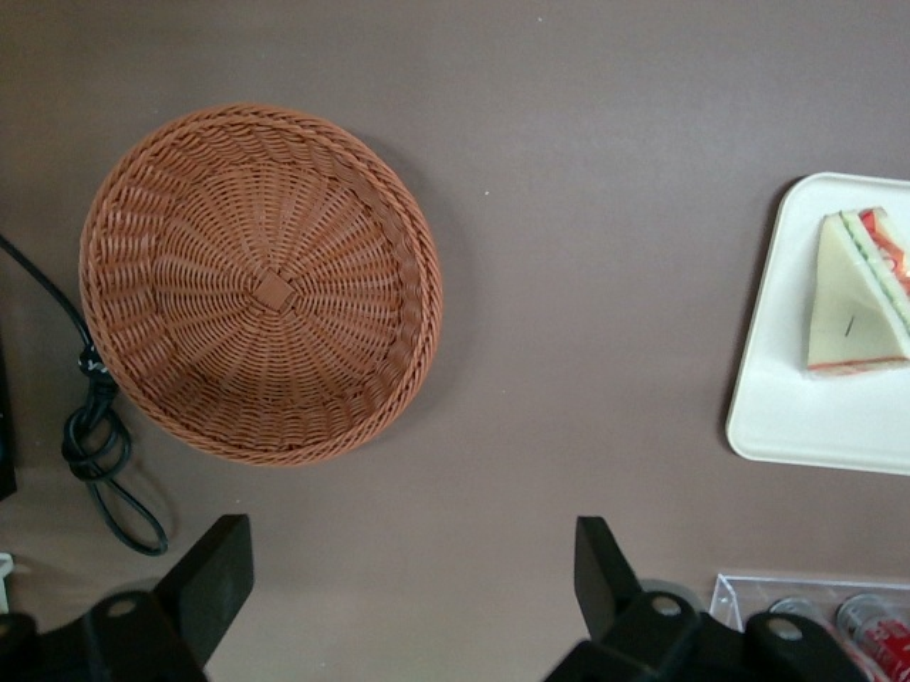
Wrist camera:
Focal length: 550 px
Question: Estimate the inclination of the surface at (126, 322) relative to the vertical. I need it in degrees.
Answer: 31 deg

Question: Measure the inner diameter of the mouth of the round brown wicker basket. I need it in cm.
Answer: 27.2 centimeters

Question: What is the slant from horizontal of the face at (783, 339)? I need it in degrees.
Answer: 1 deg

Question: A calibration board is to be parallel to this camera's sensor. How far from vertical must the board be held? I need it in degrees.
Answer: 77 deg

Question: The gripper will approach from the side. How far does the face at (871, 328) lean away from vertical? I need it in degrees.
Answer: 3 deg

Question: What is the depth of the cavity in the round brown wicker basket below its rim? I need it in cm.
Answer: 4.7 centimeters

